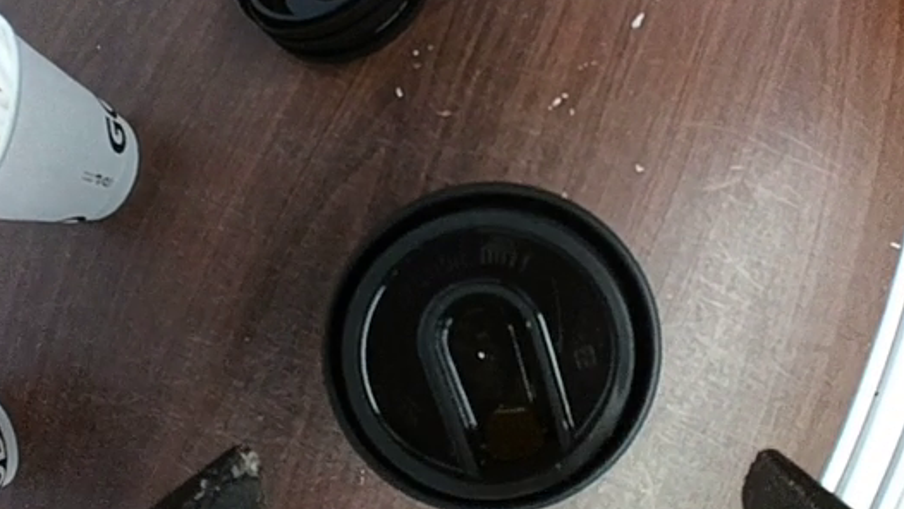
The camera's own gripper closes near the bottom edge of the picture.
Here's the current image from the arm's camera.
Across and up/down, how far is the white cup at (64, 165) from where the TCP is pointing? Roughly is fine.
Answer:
Left 189 millimetres, up 14 millimetres.
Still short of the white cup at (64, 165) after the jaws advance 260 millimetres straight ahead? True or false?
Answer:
False.
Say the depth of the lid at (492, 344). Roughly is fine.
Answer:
141 millimetres.
